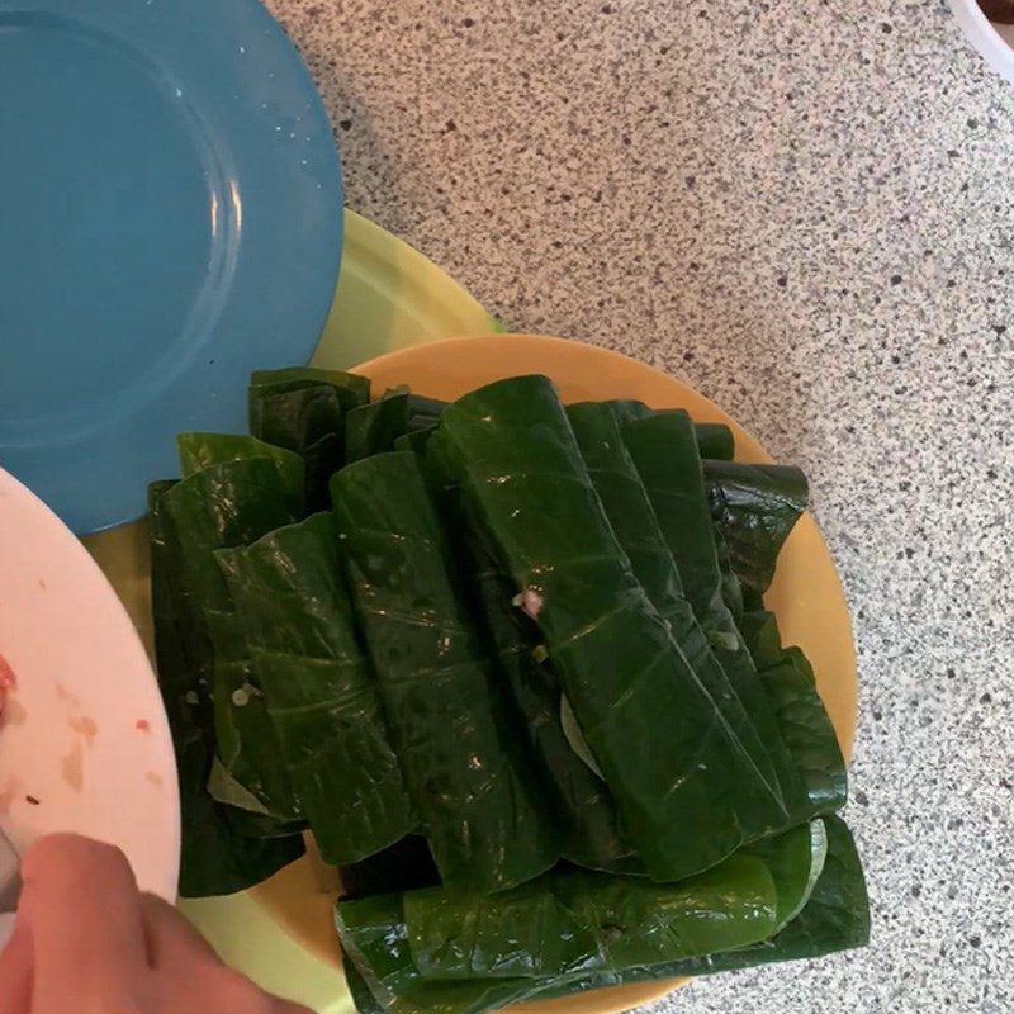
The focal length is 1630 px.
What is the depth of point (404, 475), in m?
0.400
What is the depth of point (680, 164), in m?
0.527
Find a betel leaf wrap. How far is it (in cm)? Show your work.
Position in the image: (601, 631)
Edge pixels: (479, 392), (719, 859)
Span in the image = √((719 - 479)² + (859 - 392)²) = 525 px
Real span ≈ 12.8 cm
Distance = focal length × real span / span in the image = 1630 × 12.8 / 525 = 39.7 cm
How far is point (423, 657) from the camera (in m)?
0.393
